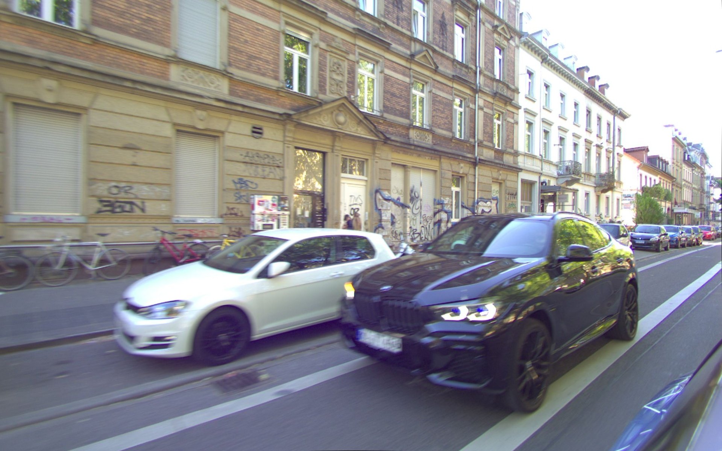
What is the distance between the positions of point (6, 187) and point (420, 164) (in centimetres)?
1354

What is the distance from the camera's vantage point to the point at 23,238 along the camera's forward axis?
25.7 ft

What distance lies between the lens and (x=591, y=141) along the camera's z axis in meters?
31.5

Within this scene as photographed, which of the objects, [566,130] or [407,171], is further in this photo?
[566,130]

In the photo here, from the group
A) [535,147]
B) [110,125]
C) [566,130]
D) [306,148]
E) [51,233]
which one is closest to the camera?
[51,233]

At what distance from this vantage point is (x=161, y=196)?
9.50m

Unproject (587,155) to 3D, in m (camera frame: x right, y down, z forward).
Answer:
(19.26, -5.26, 31.00)

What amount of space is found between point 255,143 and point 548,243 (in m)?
9.17

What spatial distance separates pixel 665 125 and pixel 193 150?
72123 mm

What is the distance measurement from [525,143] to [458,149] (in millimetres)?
7236

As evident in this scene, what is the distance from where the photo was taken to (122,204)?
891 centimetres

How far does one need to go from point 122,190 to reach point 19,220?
77.2 inches

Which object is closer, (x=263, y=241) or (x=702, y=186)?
(x=263, y=241)

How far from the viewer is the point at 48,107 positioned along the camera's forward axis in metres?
8.17

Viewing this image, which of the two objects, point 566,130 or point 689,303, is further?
point 566,130

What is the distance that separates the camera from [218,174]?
10.7 m

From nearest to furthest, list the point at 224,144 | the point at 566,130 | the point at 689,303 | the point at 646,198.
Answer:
the point at 689,303 < the point at 224,144 < the point at 566,130 < the point at 646,198

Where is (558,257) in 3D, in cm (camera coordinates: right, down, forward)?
(203, 35, 375)

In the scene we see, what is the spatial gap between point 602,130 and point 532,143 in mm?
15021

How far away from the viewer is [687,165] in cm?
6470

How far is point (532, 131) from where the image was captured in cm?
2393

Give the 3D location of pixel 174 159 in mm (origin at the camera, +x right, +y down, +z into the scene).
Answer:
(-4805, -1580, 9878)

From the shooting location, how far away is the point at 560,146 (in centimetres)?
2712
